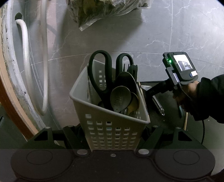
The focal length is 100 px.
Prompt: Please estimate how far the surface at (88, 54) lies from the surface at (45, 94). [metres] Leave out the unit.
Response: 0.227

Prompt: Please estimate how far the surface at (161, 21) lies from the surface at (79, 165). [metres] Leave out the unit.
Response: 0.479

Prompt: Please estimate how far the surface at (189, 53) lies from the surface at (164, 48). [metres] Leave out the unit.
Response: 0.172

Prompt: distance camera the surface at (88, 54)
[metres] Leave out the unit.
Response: 0.365

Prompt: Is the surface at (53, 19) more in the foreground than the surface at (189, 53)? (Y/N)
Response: Y

